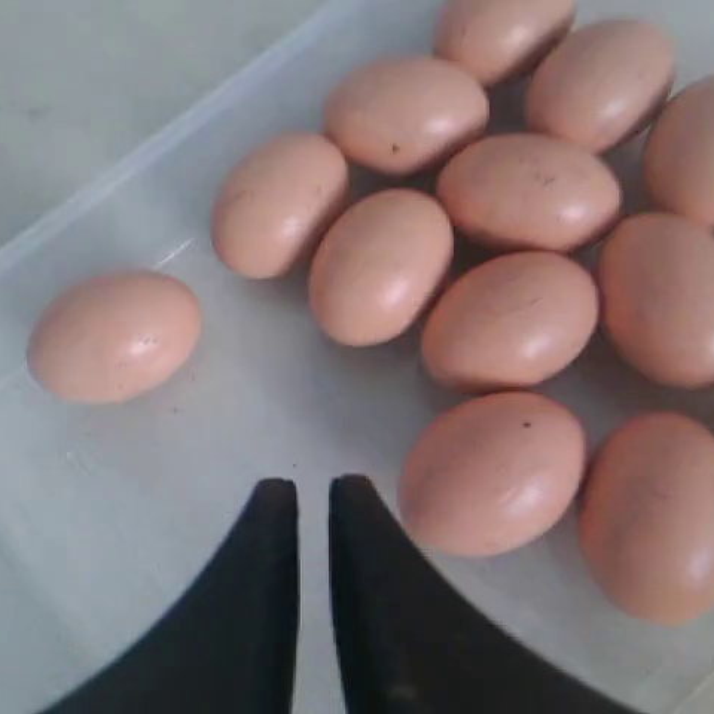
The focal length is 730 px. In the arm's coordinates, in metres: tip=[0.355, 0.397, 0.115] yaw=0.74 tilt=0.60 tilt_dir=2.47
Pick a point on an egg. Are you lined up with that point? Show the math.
Egg: at (493, 473)
Going straight down, the gripper lands at: (340, 517)
Offset right in the picture ≈ 0.043 m
Offset up in the picture ≈ 0.013 m
Picture right, in the arm's axes = (cos(yaw), sin(yaw)) = (cos(0.74), sin(0.74)) = (0.738, 0.674)
Picture up, in the arm's axes = (-sin(yaw), cos(yaw)) = (-0.674, 0.738)
Move = offset right · picture right + offset up · picture up = 0.043 · (0.738, 0.674) + 0.013 · (-0.674, 0.738) = (0.023, 0.039) m
Target = tip + move = (0.355, 0.397) + (0.023, 0.039) = (0.378, 0.436) m
Length of the move = √(0.023² + 0.039²) = 0.045 m
Lined up (within 0.02 m)? 0.045 ≥ 0.02, so no
